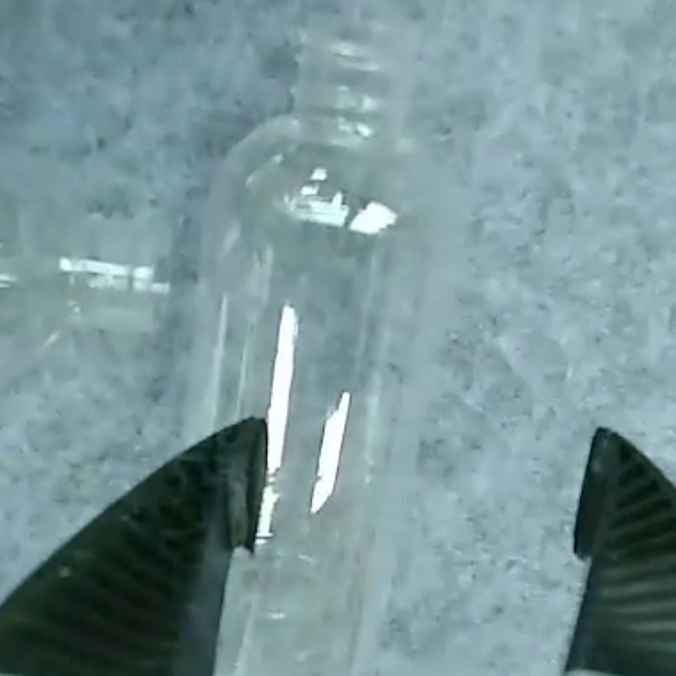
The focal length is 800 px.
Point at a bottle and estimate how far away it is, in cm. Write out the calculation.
Location: (329, 225)
Opposite edges: (194, 345), (425, 374)
Apparent size = √((425 - 194)² + (374 - 345)²) = 233 px
Physical size ≈ 4.7 cm
Depth = focal length · physical size / apparent size = 800 · 4.7 / 233 = 16.1 cm
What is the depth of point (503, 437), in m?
0.17
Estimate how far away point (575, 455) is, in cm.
16.9
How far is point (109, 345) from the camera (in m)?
0.16
